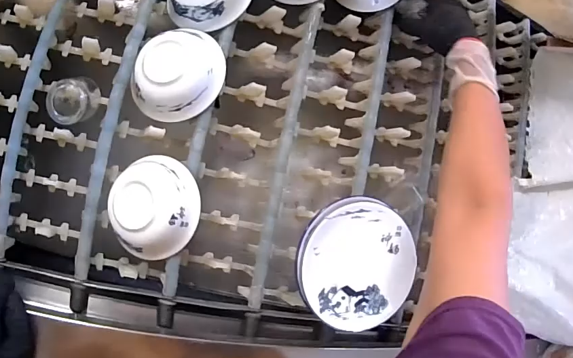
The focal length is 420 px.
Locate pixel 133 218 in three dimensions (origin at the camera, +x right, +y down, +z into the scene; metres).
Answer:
(-0.158, 0.040, 0.410)

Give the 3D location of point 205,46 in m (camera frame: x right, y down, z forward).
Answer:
(-0.090, -0.147, 0.443)

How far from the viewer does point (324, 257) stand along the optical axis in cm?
47.0

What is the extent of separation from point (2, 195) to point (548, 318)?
71.2cm

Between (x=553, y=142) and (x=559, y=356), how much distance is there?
0.398m

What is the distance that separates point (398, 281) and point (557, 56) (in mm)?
522

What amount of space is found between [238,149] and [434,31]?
435 millimetres

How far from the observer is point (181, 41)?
436 millimetres

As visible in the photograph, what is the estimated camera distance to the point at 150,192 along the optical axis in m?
0.412

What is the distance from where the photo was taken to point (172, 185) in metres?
0.422

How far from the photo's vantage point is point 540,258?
22.98 inches

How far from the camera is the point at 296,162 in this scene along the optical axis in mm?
793

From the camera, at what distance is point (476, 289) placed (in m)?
0.295

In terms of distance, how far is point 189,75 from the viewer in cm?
43.1

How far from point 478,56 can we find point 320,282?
325mm

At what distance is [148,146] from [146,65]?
0.102 meters

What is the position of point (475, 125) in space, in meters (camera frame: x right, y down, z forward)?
(0.199, -0.057, 0.408)

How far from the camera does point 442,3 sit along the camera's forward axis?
480mm
